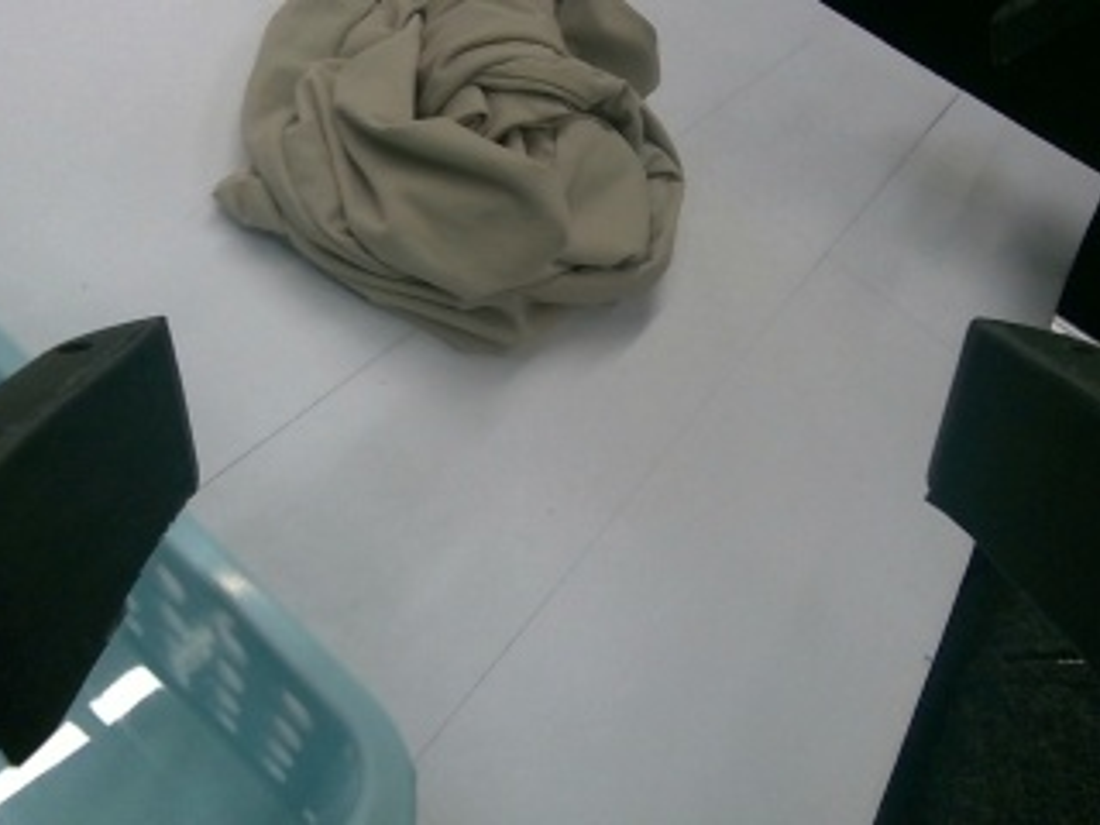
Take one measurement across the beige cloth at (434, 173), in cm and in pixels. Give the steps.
Real size: about 16.5 cm
Edge pixels: (235, 173), (678, 173)
Size in the image = 678 - 235 = 443 px
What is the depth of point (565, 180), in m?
0.242
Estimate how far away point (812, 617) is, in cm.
23.8
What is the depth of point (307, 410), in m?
0.227
